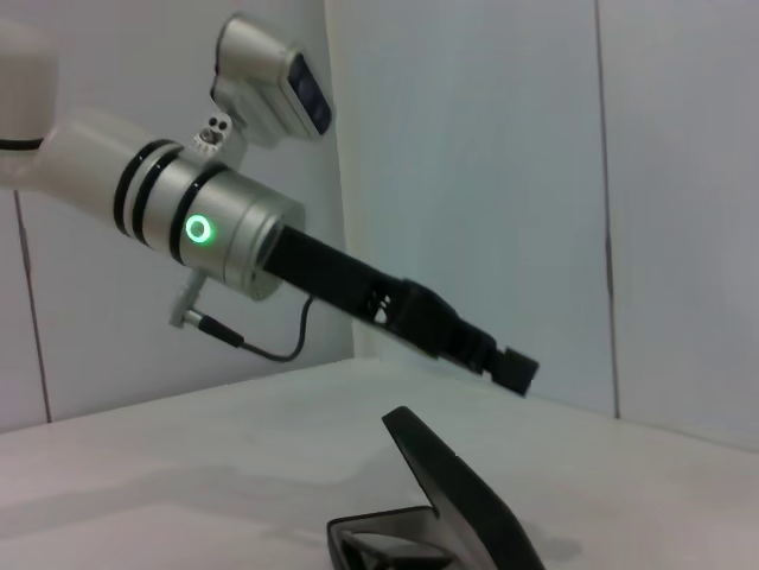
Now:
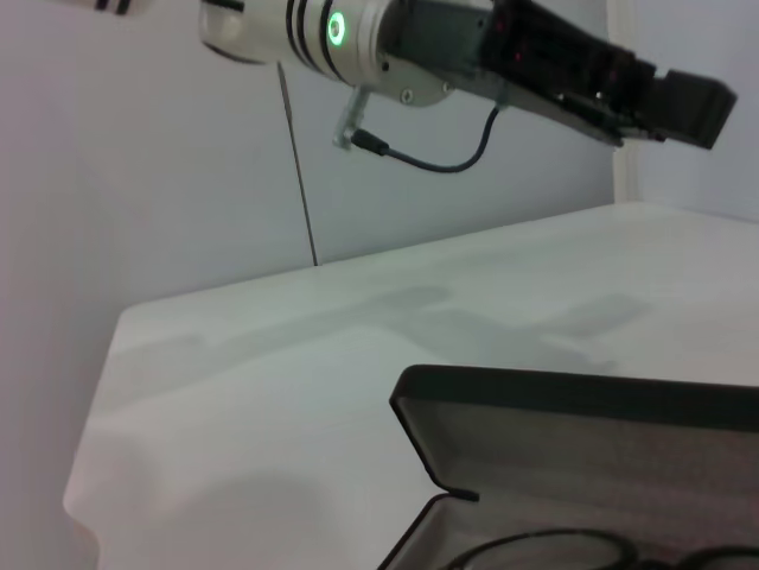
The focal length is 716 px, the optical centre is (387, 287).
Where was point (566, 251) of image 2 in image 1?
[305, 404]
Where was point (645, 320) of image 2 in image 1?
[362, 469]
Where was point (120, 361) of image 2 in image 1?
out of view
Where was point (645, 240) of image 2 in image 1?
[374, 394]
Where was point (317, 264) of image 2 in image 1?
[51, 420]
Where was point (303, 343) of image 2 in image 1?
[20, 508]
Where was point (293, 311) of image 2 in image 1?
[15, 473]
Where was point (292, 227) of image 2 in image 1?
[24, 381]
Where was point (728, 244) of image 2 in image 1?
[439, 398]
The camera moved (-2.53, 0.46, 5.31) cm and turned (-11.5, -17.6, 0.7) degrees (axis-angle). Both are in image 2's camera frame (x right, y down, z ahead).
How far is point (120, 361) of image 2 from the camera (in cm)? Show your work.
In image 1: out of view, so can't triangulate
Estimated depth ≈ 57.4 cm
